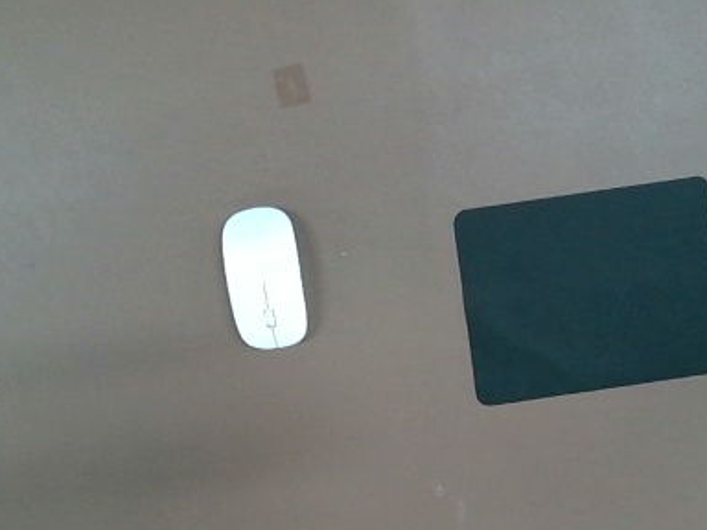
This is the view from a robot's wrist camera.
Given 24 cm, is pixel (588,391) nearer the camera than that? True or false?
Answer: false
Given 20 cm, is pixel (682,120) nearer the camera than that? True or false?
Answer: false
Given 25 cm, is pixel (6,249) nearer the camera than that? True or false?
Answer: false
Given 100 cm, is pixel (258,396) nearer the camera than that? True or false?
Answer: true
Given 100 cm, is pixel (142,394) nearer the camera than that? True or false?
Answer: true
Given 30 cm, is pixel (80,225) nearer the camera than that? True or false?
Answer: false
